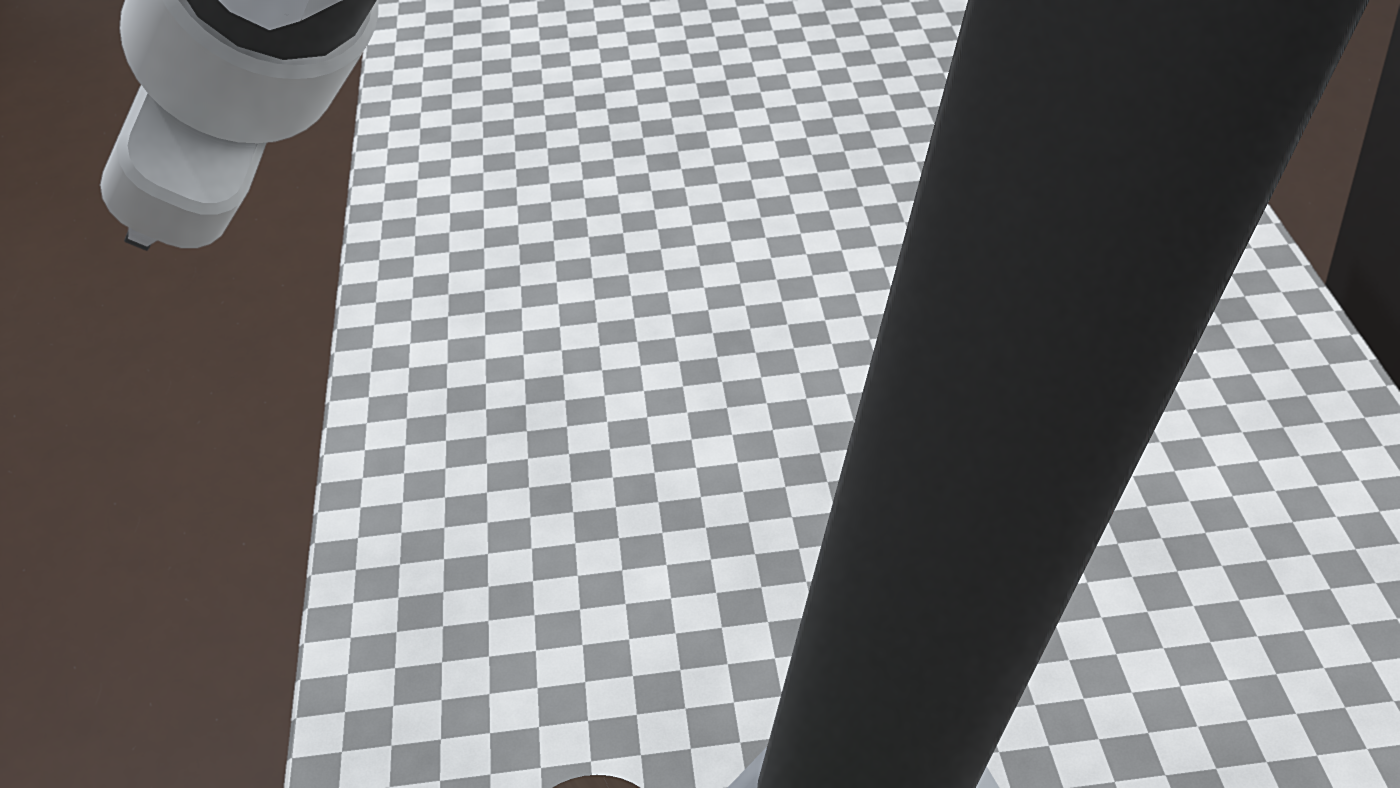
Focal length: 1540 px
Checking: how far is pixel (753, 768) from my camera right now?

0.508 m.

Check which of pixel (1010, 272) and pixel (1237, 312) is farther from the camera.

Pixel (1237, 312).

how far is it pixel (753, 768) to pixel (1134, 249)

0.294 m.

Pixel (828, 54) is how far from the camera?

1.140 m.

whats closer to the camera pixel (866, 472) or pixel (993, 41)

Pixel (993, 41).

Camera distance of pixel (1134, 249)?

0.261 m.

